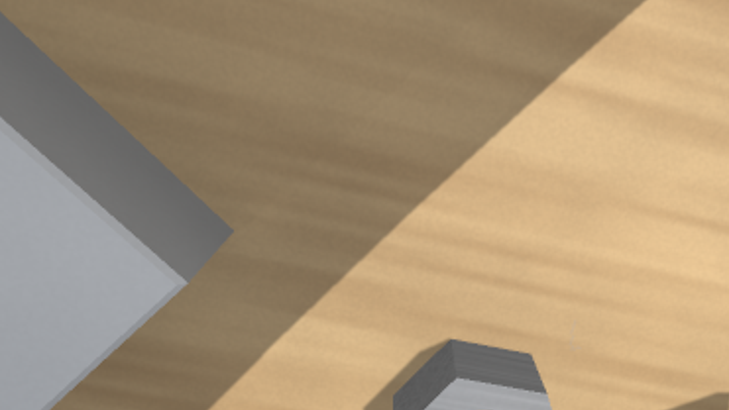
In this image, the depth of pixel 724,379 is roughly 10.8 cm.
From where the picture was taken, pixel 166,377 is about 11.4 cm away.
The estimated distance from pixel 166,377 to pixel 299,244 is 3.4 cm.
